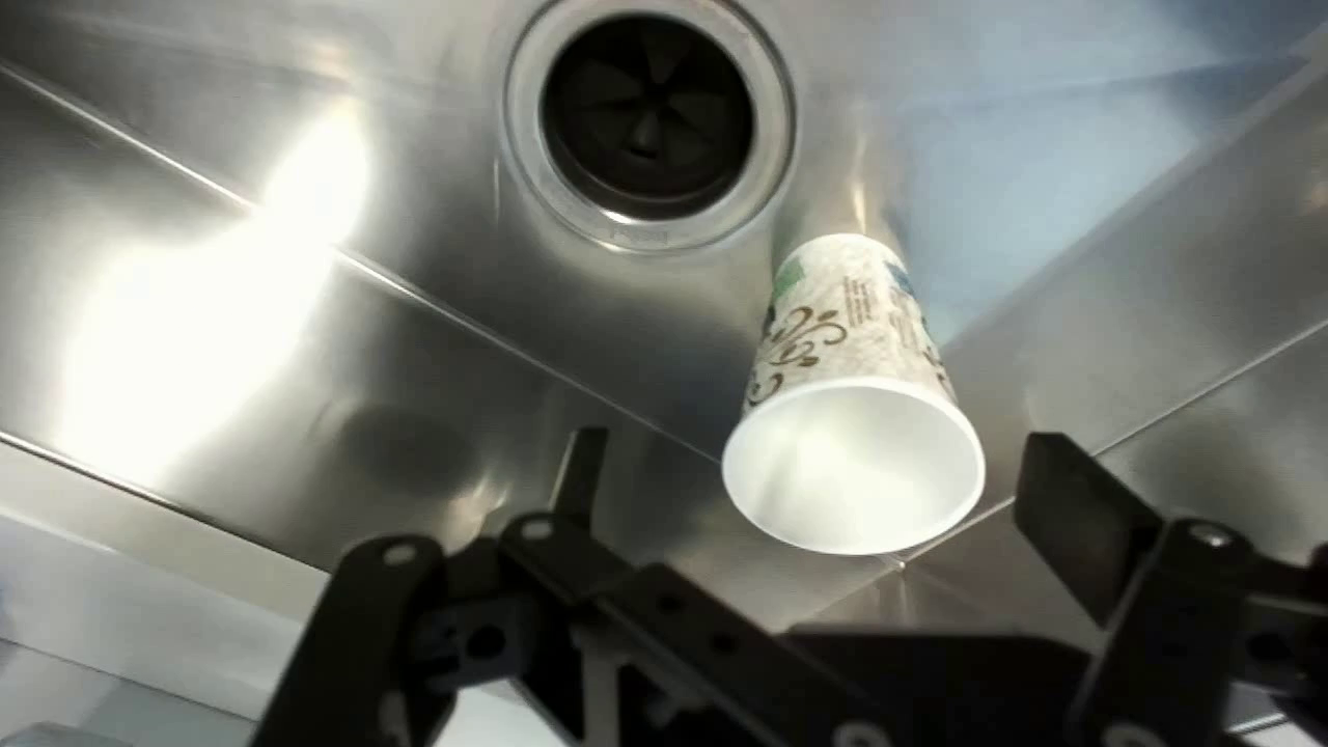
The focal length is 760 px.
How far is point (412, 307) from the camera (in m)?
0.375
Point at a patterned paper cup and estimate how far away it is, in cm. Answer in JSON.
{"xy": [845, 343], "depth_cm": 25.7}
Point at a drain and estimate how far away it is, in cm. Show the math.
Pixel: (649, 114)
Edge pixels: (541, 117), (753, 117)
Size in pixels = 753 - 541 = 212 px
Real size ≈ 8.9 cm
Distance from the camera = focal length * real size / size in pixels = 760 * 8.9 / 212 = 31.9 cm
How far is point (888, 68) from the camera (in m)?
0.289
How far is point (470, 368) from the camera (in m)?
0.387
